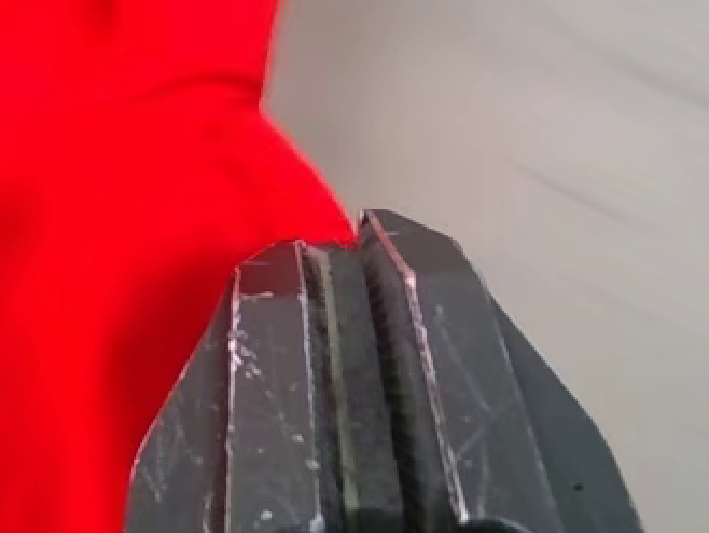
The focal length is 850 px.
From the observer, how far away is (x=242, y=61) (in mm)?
124

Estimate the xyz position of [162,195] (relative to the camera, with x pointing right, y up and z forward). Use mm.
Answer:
(-25, 9, 108)

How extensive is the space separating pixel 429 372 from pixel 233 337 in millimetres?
16

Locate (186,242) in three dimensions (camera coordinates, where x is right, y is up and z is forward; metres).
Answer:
(-0.021, 0.003, 0.105)

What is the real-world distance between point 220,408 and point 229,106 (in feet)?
0.20

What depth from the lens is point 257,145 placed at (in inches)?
4.49

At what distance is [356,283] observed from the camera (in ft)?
0.27

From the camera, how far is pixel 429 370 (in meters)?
0.07

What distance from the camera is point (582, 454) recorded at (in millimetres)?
65

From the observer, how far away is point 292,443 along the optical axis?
0.06m

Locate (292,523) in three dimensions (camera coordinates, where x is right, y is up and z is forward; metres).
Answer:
(-0.004, -0.017, 0.058)

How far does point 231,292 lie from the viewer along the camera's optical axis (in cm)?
7.6

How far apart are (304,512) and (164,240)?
0.05 metres

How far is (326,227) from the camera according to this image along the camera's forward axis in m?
0.11

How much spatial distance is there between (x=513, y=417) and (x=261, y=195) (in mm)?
52

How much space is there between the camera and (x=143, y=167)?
0.364 feet
